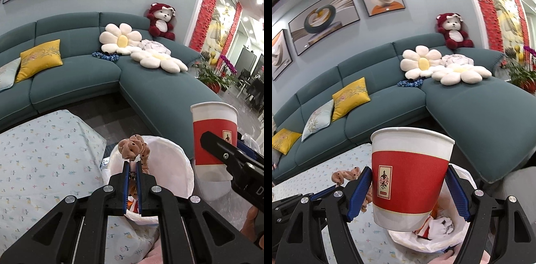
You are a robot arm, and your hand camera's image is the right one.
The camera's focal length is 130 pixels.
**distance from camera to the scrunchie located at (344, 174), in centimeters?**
16.8 cm

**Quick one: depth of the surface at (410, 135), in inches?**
3.8 in

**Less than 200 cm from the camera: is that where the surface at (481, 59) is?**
yes

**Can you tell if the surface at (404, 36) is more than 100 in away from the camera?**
no

